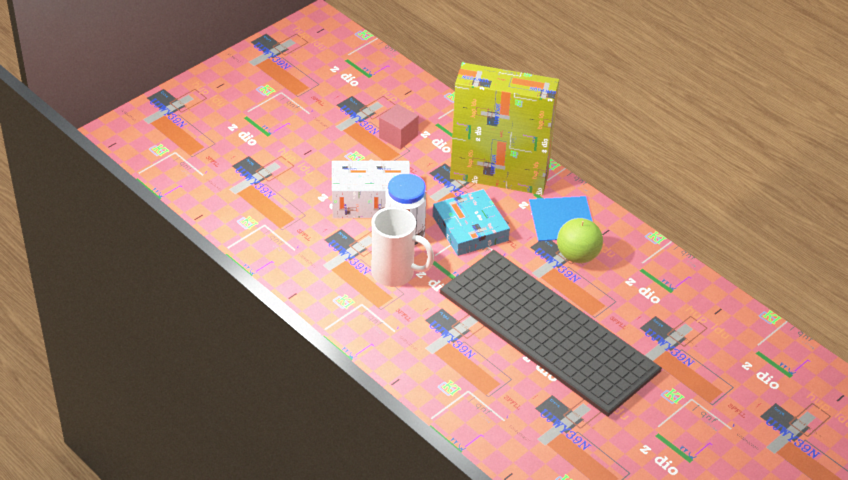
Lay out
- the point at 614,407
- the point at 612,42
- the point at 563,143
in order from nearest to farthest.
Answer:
the point at 614,407
the point at 563,143
the point at 612,42

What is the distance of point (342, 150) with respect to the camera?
2.942 m

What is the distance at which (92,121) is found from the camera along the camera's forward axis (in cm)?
297.6

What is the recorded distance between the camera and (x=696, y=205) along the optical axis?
4.038 meters

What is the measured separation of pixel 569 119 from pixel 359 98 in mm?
1301

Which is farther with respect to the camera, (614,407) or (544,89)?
(544,89)

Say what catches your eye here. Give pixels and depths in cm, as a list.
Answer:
- box (362, 186): 278.2 cm
- block (398, 126): 291.7 cm

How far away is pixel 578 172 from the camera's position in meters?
4.108

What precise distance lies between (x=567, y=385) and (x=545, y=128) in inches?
17.95

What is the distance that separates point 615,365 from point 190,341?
685mm

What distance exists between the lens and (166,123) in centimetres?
297.8

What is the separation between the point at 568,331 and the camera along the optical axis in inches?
103.73

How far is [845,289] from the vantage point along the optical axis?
385.6 cm

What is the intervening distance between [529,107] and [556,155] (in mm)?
1414

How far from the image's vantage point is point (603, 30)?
14.794 ft

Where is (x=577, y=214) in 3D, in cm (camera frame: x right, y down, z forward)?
(26.2, -4.4, 284.2)

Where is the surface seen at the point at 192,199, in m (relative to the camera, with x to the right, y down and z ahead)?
(-0.396, -0.069, 2.844)

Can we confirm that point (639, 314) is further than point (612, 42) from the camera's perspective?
No
